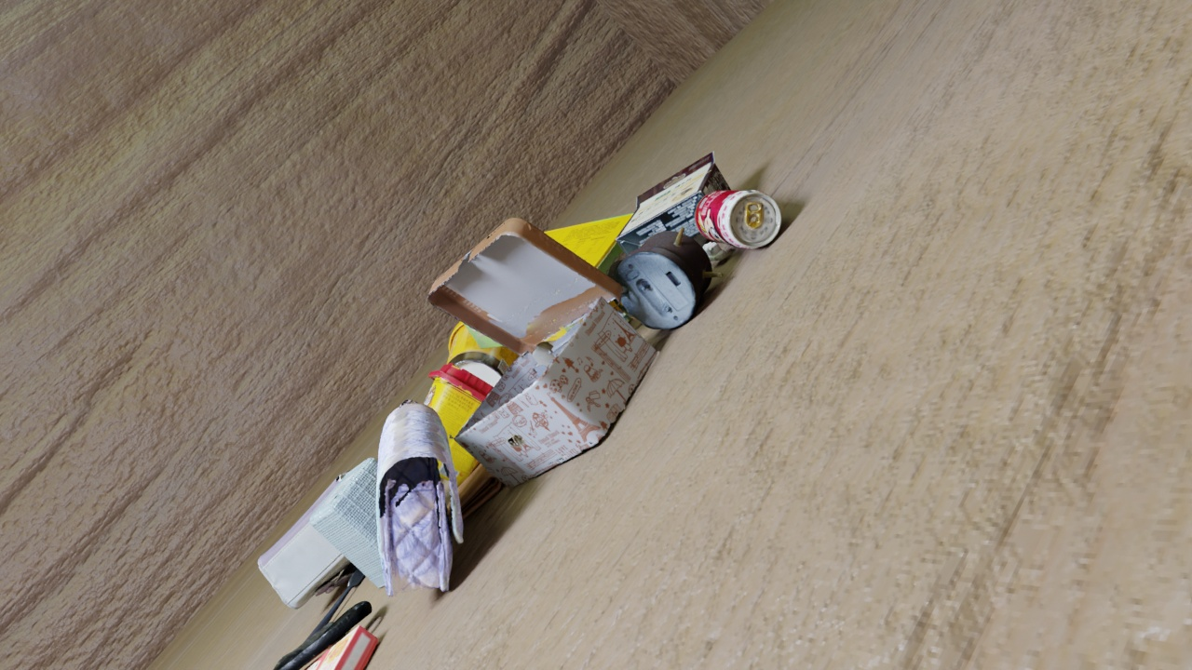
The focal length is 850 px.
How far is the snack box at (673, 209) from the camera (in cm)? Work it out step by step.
Edge pixels: (621, 248), (728, 184)
Physical size ≈ 14.2 cm
Apparent size = √((728 - 621)² + (248 - 184)²) = 125 px
Depth = focal length · physical size / apparent size = 850 · 14.2 / 125 = 96.6 cm
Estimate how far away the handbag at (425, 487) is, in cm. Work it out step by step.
Edge pixels: (417, 402), (421, 587)
Physical size ≈ 17.3 cm
Apparent size = √((421 - 417)² + (587 - 402)²) = 185 px
Depth = focal length · physical size / apparent size = 850 · 17.3 / 185 = 79.5 cm
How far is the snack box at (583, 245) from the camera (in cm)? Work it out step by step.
Edge pixels: (453, 341), (629, 215)
Physical size ≈ 26.8 cm
Apparent size = √((629 - 453)² + (341 - 215)²) = 216 px
Depth = focal length · physical size / apparent size = 850 · 26.8 / 216 = 105.5 cm
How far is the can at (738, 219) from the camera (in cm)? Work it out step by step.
Edge pixels: (694, 219), (782, 219)
Physical size ≈ 8.5 cm
Apparent size = 782 - 694 = 88 px
Depth = focal length · physical size / apparent size = 850 · 8.5 / 88 = 82.1 cm
